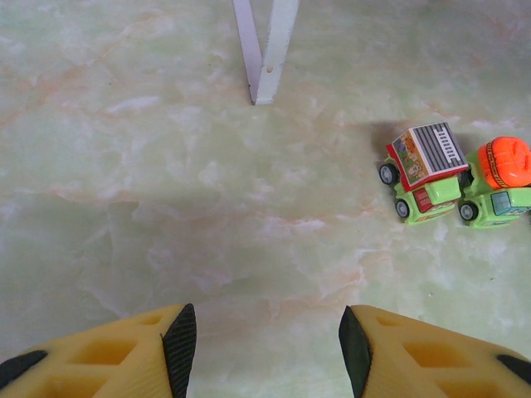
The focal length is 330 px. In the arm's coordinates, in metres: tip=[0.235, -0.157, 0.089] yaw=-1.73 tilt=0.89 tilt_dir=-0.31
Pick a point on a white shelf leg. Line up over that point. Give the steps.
White shelf leg: at (264, 70)
Spot straight below the gripper: (241, 309)
Offset right in the image ~ 0.003 m
Offset up in the image ~ 0.117 m
Image right, in the arm's axes = (cos(yaw), sin(yaw)) = (cos(-1.73), sin(-1.73)) = (-0.159, -0.987)
Image up, in the arm's axes = (-sin(yaw), cos(yaw)) = (0.987, -0.159)
Move = offset right * image right + offset up * image up = 0.003 * (-0.159, -0.987) + 0.117 * (0.987, -0.159) = (0.115, -0.022) m
New position = tip + move = (0.235, -0.157) + (0.115, -0.022) = (0.350, -0.179) m
Distance to move = sqrt(0.115**2 + (-0.022)**2) = 0.117 m
Already lined up (within 0.02 m)? 0.117 >= 0.02, so no
